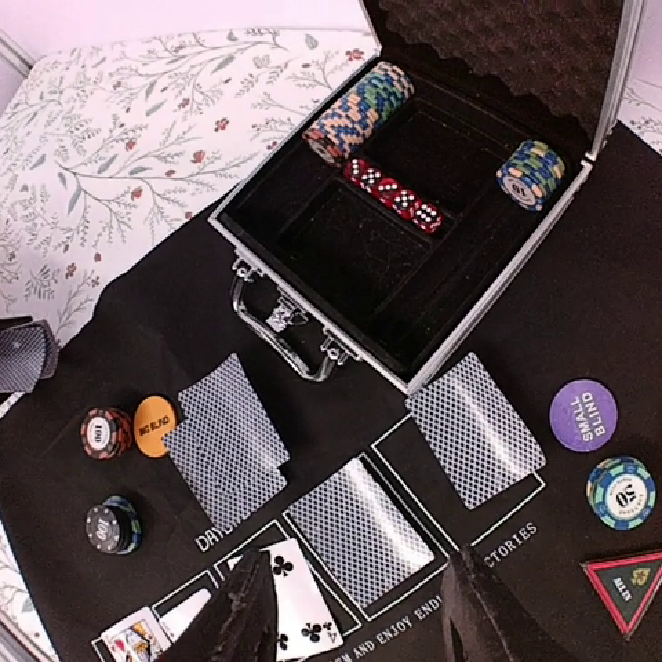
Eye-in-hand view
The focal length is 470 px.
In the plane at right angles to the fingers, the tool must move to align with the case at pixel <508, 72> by 107 millimetres right and 128 millimetres up.
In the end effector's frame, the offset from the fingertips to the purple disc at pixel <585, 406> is 149 millimetres right, 76 millimetres down and 166 millimetres forward.
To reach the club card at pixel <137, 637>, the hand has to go left.
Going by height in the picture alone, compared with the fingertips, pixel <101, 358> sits higher.
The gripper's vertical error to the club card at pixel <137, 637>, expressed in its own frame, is 268 millimetres down.
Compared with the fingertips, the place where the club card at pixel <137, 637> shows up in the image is lower.
